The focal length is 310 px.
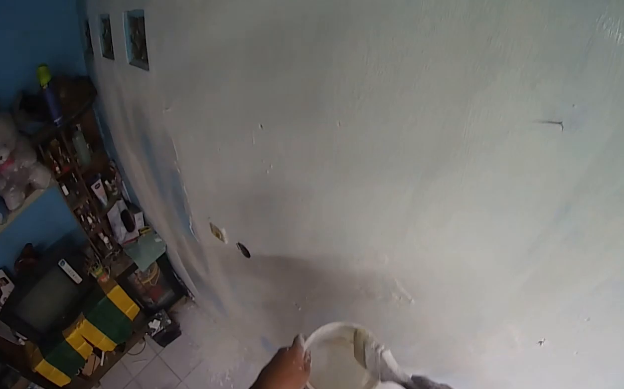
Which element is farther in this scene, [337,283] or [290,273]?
[290,273]

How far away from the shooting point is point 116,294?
159.1 centimetres

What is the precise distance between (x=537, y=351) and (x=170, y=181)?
1245 mm

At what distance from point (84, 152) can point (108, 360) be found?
4.948 feet

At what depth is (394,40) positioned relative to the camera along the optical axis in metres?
0.342

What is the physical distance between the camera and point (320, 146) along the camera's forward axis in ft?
1.720

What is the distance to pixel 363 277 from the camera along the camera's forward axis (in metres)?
0.646

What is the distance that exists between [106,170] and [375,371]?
1781 millimetres

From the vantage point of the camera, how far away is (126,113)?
41.86 inches

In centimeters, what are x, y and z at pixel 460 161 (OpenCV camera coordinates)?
(19.7, -4.9, 37.5)

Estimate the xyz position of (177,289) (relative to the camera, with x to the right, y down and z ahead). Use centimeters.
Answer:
(-102.4, 68.6, 207.1)

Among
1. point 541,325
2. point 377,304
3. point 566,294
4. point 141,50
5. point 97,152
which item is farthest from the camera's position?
point 97,152

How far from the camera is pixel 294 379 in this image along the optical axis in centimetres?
37.4

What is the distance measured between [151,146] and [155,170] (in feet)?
0.457

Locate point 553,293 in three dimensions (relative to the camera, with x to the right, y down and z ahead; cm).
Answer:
(38.3, 14.8, 35.6)

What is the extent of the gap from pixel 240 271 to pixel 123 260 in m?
1.071

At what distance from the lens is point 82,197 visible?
1.396 meters

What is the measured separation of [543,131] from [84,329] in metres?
2.165

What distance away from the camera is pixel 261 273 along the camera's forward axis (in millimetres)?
1000

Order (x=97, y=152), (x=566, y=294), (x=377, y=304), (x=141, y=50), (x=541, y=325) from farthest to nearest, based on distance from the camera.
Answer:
(x=97, y=152) → (x=141, y=50) → (x=377, y=304) → (x=541, y=325) → (x=566, y=294)

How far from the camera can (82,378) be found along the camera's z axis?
1416mm

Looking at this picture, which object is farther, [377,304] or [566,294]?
[377,304]
